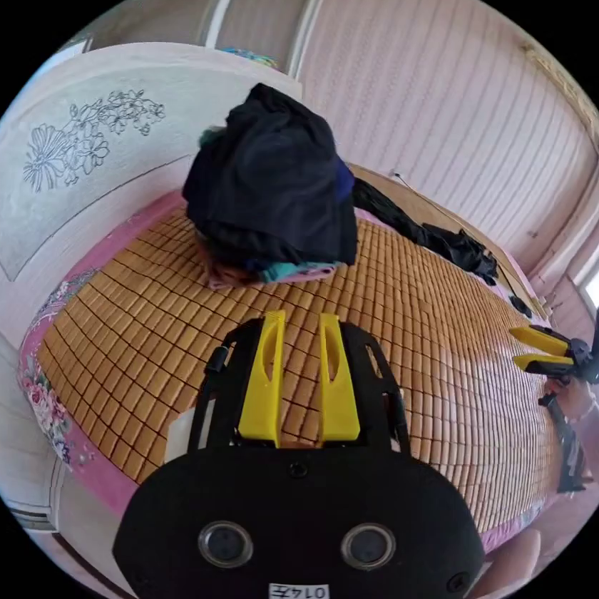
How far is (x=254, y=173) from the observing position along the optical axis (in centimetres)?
25.6

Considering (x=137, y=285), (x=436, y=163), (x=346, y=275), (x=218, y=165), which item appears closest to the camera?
(x=218, y=165)

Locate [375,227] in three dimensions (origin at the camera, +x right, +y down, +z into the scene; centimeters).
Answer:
(25.8, -24.8, 63.8)

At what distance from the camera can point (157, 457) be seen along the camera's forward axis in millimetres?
165

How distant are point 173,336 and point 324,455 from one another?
30.3 cm

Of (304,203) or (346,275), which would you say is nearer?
(304,203)

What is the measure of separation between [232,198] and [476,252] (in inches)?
41.82

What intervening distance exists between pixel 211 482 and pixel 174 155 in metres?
0.739

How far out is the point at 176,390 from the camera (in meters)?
0.227

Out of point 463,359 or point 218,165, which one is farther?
point 463,359

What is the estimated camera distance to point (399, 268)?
51.4cm

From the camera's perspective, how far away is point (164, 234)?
407mm

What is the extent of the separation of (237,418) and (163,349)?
10.57 inches

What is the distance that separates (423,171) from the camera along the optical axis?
4.289 ft

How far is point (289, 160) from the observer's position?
0.908ft

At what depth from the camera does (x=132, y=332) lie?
25.6 centimetres

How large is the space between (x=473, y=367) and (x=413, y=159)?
5.562 ft

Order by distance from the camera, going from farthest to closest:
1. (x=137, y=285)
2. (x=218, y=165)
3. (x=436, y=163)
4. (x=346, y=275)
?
1. (x=436, y=163)
2. (x=346, y=275)
3. (x=137, y=285)
4. (x=218, y=165)

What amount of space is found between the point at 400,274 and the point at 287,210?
36.6 centimetres

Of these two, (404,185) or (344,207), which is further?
(404,185)

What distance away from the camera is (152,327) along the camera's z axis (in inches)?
10.69

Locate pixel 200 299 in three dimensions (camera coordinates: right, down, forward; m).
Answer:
(-0.171, -0.001, 0.323)

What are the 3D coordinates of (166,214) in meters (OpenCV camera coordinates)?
(-0.366, -0.238, 0.458)
